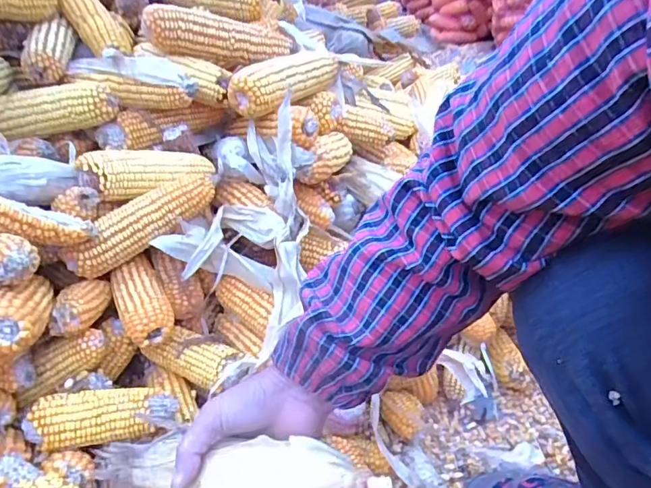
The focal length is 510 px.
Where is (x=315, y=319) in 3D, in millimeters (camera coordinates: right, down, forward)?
(-7, 53, 362)

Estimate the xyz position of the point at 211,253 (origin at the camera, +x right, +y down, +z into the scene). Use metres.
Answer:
(-0.122, 0.010, 0.549)

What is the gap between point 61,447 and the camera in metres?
0.463

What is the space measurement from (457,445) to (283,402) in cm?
35.3

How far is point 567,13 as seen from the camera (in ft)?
0.734

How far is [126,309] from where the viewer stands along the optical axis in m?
0.519

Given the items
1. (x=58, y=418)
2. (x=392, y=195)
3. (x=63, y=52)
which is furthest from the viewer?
(x=63, y=52)

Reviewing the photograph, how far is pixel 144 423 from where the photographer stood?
477mm

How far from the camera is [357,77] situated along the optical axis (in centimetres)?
78.9

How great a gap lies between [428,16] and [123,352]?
1.282m

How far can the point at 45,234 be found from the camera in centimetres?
47.7

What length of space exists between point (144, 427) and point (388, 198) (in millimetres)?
318

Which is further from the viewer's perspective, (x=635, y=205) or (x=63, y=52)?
(x=63, y=52)

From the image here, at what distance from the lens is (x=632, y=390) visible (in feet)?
0.940

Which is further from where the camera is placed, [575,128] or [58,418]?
[58,418]

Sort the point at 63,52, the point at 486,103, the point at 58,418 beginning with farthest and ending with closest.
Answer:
1. the point at 63,52
2. the point at 58,418
3. the point at 486,103

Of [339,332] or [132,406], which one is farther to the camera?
[132,406]

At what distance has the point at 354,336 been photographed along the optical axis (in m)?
0.364

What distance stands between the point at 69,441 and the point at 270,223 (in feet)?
0.929

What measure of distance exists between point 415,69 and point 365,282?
67.8 centimetres

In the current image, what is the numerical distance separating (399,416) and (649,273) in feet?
1.313

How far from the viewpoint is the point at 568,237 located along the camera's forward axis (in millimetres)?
291

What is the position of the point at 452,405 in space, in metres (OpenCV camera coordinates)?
(0.170, 0.216, 0.686)
